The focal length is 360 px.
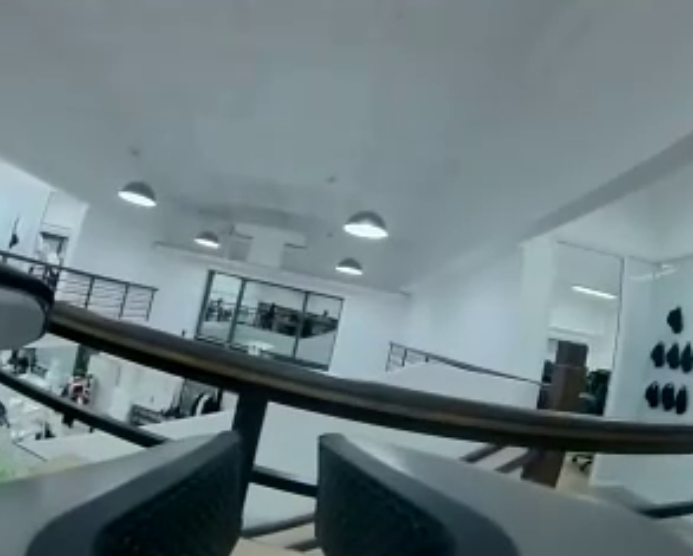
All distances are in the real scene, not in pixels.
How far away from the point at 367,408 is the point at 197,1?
3.322 meters

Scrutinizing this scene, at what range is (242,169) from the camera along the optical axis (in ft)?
16.242

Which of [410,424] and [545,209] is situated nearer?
[410,424]

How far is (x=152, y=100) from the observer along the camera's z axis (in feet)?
11.625

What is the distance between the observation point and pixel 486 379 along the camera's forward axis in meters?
2.263

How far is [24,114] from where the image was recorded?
11.066ft

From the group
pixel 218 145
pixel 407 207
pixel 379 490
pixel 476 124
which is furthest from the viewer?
pixel 407 207

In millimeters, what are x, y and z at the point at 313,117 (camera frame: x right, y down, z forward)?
(-334, -1777, 3711)

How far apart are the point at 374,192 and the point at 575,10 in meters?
3.377

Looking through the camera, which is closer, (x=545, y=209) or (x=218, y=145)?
(x=545, y=209)

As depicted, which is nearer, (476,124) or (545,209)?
(545,209)

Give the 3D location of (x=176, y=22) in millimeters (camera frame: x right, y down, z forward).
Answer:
(-1474, -2327, 2546)

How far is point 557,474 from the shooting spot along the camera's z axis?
1.987 metres

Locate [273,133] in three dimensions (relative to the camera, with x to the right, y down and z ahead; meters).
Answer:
(-0.854, -1.743, 4.028)

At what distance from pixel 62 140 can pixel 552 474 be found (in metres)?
6.583

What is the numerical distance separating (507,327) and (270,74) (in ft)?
11.119

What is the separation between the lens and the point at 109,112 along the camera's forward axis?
12.247ft

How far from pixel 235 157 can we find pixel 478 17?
3394 millimetres

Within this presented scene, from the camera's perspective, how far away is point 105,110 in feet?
12.114

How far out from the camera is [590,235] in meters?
3.294

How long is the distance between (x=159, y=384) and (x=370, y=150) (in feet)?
15.254

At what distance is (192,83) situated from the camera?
329.8 cm

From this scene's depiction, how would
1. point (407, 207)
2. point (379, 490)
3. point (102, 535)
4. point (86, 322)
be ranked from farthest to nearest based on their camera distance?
1. point (407, 207)
2. point (86, 322)
3. point (379, 490)
4. point (102, 535)
